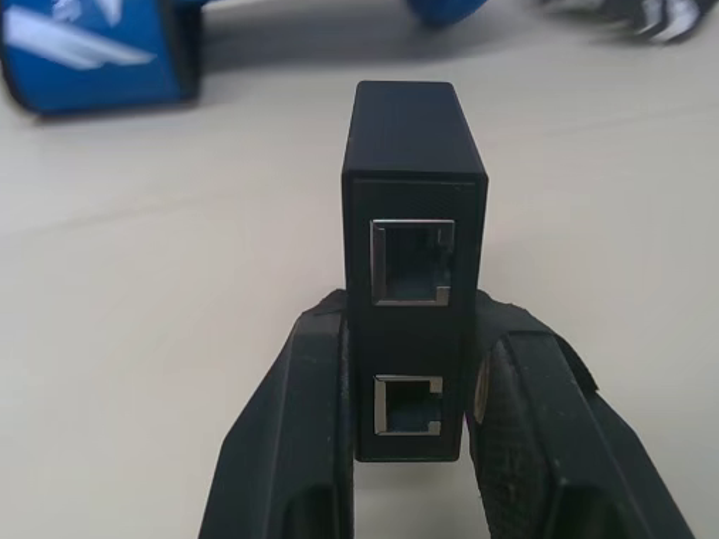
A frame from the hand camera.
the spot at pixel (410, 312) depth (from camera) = 8.2 centimeters
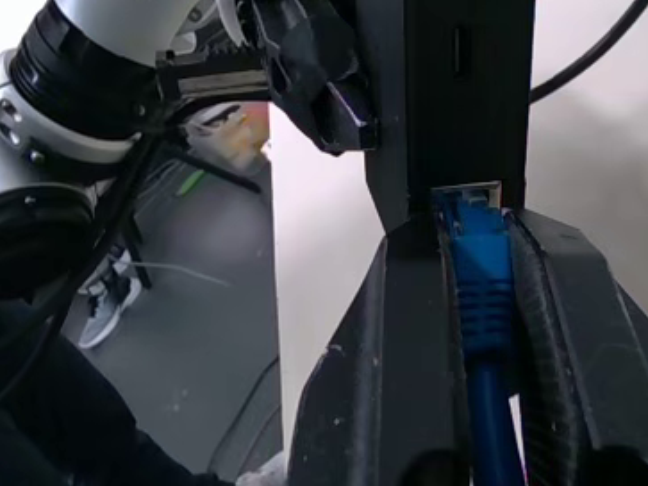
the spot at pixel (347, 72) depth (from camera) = 11.8 centimeters
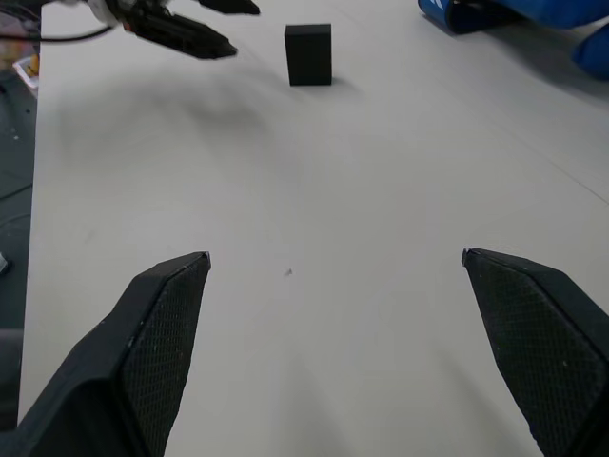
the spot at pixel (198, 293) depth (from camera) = 9.4 centimeters
